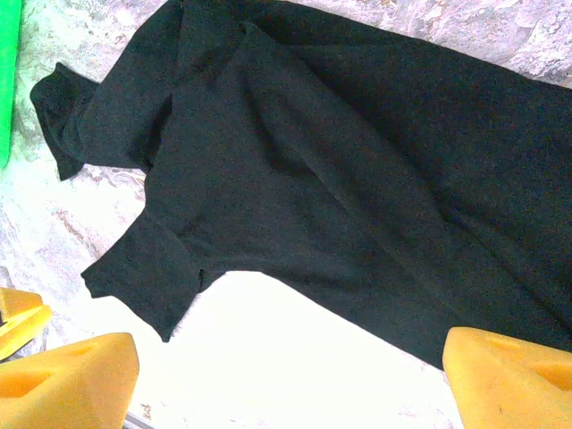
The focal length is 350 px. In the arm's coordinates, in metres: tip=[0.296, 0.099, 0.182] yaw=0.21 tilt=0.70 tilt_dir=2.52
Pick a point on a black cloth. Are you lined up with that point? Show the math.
Black cloth: pixel (376, 169)
Going straight down, the gripper lands at: (410, 277)
Gap right in the picture ~ -0.016 m
Gap up in the picture ~ 0.073 m
Picture right, in the arm's axes = (cos(yaw), sin(yaw)) = (cos(0.21), sin(0.21)) = (0.978, 0.208)
Picture up, in the arm's axes = (-sin(yaw), cos(yaw)) = (-0.208, 0.978)
Move = gap right * picture right + gap up * picture up = -0.016 * (0.978, 0.208) + 0.073 * (-0.208, 0.978) = (-0.031, 0.068) m
Goal = tip + move = (0.296, 0.099) + (-0.031, 0.068) = (0.265, 0.167) m
Length of the move = sqrt((-0.031)**2 + 0.068**2) = 0.075 m
Lined up (within 0.02 m)? 0.075 >= 0.02, so no
